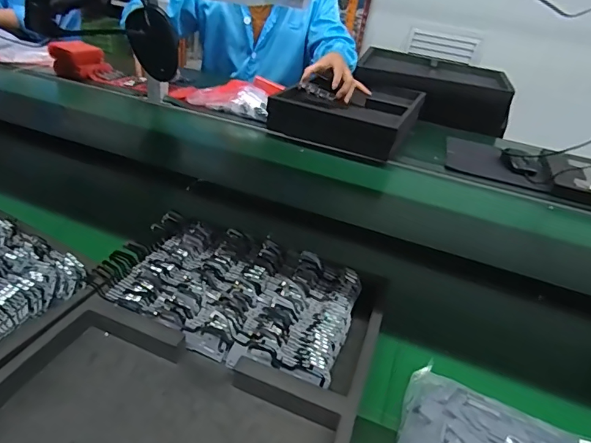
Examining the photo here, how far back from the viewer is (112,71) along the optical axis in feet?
4.094

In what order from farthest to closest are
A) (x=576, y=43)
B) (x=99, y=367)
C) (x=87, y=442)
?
(x=576, y=43) → (x=99, y=367) → (x=87, y=442)

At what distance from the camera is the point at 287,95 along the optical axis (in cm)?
105.8

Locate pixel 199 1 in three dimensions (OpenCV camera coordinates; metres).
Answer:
(-0.310, -0.698, 1.392)

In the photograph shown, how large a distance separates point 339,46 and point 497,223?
0.631 meters

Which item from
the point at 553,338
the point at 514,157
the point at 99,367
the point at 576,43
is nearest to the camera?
the point at 99,367

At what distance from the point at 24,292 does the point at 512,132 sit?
267.9cm

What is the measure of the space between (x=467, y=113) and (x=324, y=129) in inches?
19.12

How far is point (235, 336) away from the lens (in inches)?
16.93

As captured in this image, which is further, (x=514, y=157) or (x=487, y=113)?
(x=487, y=113)

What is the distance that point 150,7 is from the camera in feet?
3.273

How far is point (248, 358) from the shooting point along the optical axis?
1.377 feet

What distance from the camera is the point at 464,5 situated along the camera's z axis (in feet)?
7.922

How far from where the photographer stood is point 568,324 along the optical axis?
84.9cm

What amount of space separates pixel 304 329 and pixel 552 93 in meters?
2.480

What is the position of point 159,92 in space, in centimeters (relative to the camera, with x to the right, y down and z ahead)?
(-34.7, -32.7, 109.9)

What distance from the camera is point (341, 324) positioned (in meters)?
0.474

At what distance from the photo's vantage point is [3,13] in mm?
1510

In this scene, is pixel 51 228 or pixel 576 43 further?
pixel 576 43

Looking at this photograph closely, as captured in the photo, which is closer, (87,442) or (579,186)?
(87,442)

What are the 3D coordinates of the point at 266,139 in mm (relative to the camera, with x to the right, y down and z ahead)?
(-74, -198, 1067)

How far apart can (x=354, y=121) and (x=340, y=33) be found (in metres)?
0.537

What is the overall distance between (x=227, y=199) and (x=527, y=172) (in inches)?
25.53
